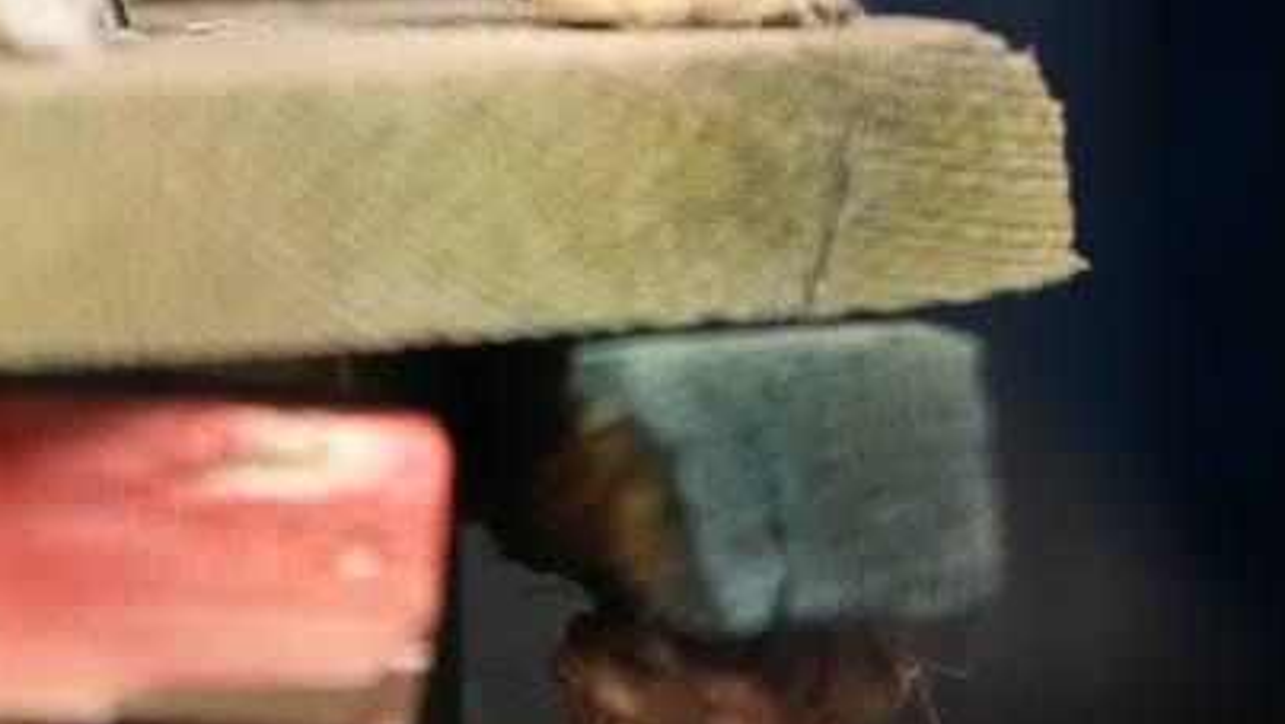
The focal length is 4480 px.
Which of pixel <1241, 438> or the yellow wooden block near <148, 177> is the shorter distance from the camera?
the yellow wooden block near <148, 177>
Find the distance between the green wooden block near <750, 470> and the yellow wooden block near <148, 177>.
4.6 centimeters
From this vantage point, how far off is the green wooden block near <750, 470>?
28.6 centimeters
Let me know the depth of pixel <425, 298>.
28.1 centimeters
